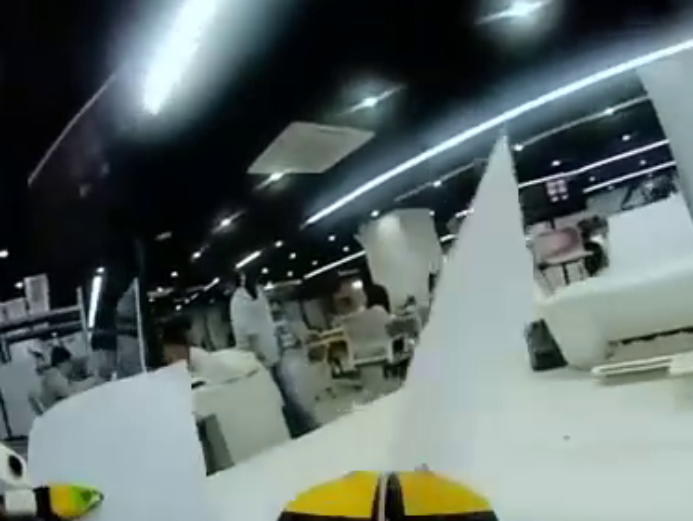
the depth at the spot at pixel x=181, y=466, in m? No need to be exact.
0.26 m

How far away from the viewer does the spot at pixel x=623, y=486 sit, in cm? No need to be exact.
24 cm

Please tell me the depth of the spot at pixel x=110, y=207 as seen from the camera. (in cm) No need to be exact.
75 cm

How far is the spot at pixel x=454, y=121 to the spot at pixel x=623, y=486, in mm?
4225 mm

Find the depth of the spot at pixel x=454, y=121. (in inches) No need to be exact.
157 in

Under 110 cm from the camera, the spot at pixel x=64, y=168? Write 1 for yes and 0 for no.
1

